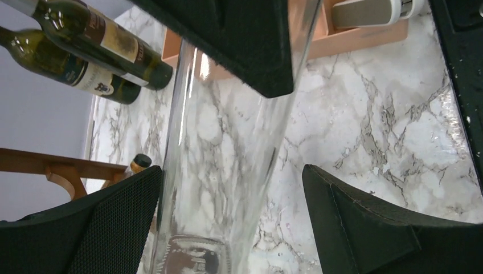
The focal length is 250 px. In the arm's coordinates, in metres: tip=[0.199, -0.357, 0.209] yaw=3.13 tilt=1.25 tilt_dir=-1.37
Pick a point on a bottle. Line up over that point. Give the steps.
Bottle: at (44, 59)
Where the gripper would land: (321, 196)
Error right in the picture: about -0.383 m
Error up in the picture: about 0.229 m
Picture right, in the arm's axes = (cos(yaw), sin(yaw)) = (cos(3.13), sin(3.13)) = (-1.000, 0.012)
Picture up, in the arm's axes = (-sin(yaw), cos(yaw)) = (-0.012, -1.000)
Move = error right * picture right + error up * picture up = -0.383 * (-1.000, 0.012) + 0.229 * (-0.012, -1.000) = (0.380, -0.234) m
Goal = tip + move = (0.199, -0.357) + (0.380, -0.234) = (0.579, -0.591) m
Distance to move = sqrt(0.380^2 + (-0.234)^2) = 0.446 m
Lined up already (within 0.02 m)? 0.446 >= 0.02, so no
